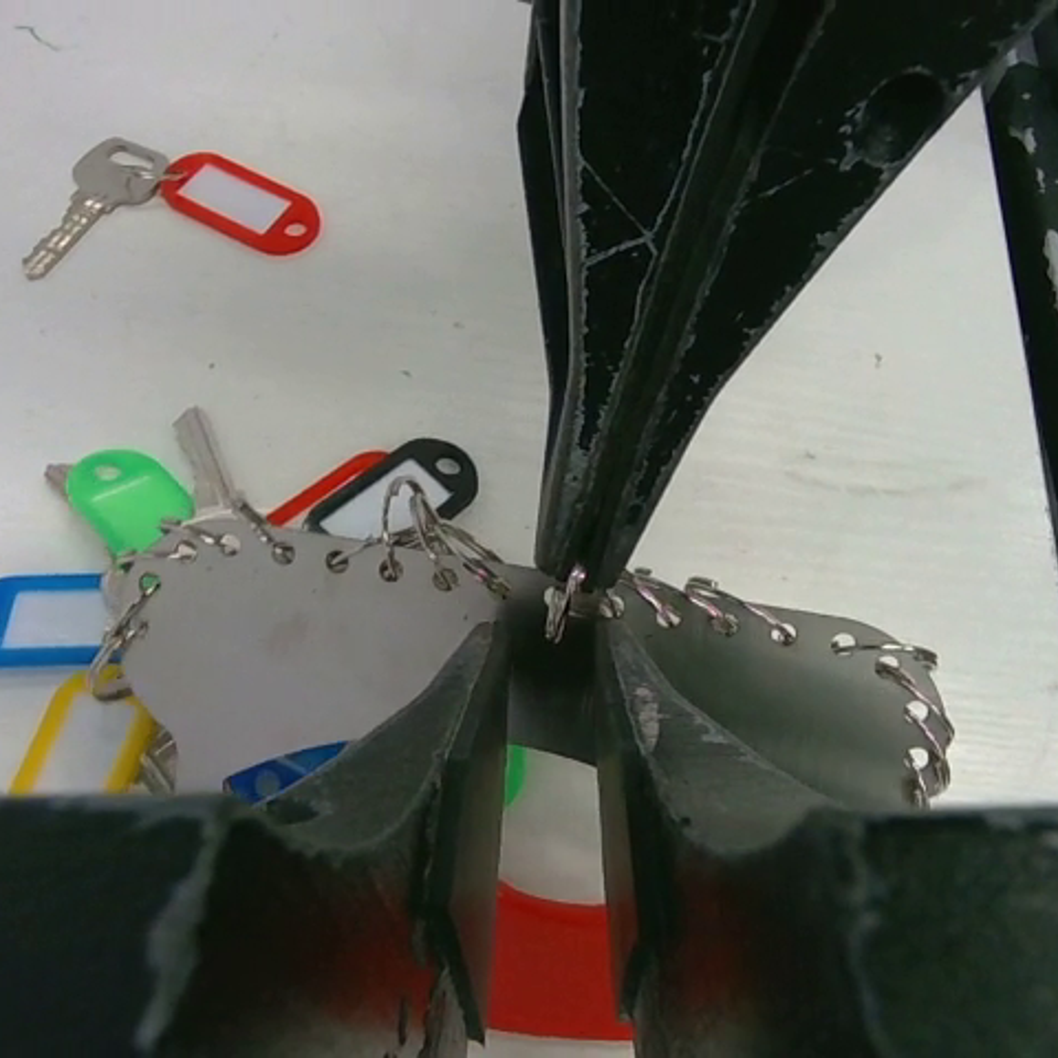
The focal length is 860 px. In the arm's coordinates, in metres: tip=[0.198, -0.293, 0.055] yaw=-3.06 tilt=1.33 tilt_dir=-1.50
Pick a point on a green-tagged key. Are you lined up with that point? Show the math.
Green-tagged key: at (120, 490)
Spot straight below the gripper: (548, 638)
Gap right in the image ≈ -0.098 m
Gap up in the image ≈ 0.048 m
Image right, in the arm's axes = (cos(yaw), sin(yaw)) = (cos(-3.06), sin(-3.06)) = (-0.997, -0.082)
Image up, in the arm's axes = (-sin(yaw), cos(yaw)) = (0.082, -0.997)
Move = gap right × image right + gap up × image up = -0.098 × (-0.997, -0.082) + 0.048 × (0.082, -0.997) = (0.102, -0.040) m
Goal = tip + move = (0.198, -0.293) + (0.102, -0.040) = (0.300, -0.333) m
Distance to move = √(0.102² + (-0.040)²) = 0.110 m
Lined up (within 0.02 m)? 0.110 ≥ 0.02, so no
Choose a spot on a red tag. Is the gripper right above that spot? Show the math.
Red tag: at (292, 221)
Spot straight below the gripper: (548, 638)
Gap right in the image ≈ -0.071 m
Gap up in the image ≈ 0.136 m
Image right, in the arm's axes = (cos(yaw), sin(yaw)) = (cos(-3.06), sin(-3.06)) = (-0.997, -0.082)
Image up, in the arm's axes = (-sin(yaw), cos(yaw)) = (0.082, -0.997)
Move = gap right × image right + gap up × image up = -0.071 × (-0.997, -0.082) + 0.136 × (0.082, -0.997) = (0.082, -0.130) m
Goal = tip + move = (0.198, -0.293) + (0.082, -0.130) = (0.280, -0.423) m
Distance to move = √(0.082² + (-0.130)²) = 0.154 m
Lined up (within 0.02 m)? 0.154 ≥ 0.02, so no
